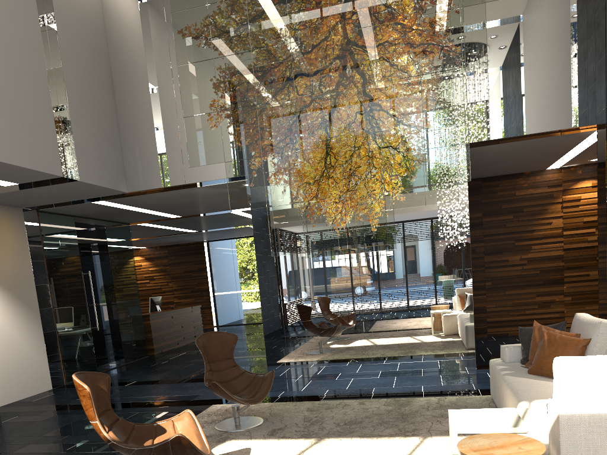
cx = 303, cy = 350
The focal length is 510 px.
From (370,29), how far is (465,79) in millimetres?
1136

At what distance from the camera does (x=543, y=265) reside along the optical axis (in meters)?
8.87

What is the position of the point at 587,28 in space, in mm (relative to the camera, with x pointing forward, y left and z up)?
(5725, -3177, 3610)

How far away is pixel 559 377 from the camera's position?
2.56 meters

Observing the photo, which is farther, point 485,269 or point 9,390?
point 485,269

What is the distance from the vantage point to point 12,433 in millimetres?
5580

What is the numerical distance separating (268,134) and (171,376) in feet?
13.6

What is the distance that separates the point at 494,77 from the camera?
6.01m

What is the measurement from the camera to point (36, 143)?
558 centimetres

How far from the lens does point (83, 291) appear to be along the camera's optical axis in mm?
8969

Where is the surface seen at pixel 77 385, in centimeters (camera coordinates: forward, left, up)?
(312, 138, -21)

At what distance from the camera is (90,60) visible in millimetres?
6612

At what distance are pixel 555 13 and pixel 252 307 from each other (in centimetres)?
1206

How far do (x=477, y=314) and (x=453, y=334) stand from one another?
2992mm

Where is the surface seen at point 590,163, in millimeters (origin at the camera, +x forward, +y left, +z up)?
(8448, -4747, 3093)

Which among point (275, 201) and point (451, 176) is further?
point (275, 201)

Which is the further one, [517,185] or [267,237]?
[517,185]

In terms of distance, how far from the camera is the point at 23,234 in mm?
7695

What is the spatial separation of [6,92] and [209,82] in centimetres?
210

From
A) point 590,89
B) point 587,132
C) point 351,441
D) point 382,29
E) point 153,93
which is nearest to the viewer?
point 351,441

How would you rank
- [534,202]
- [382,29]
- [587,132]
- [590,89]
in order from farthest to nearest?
[534,202] → [587,132] → [590,89] → [382,29]

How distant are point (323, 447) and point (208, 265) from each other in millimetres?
13361

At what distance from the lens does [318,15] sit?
5469 millimetres
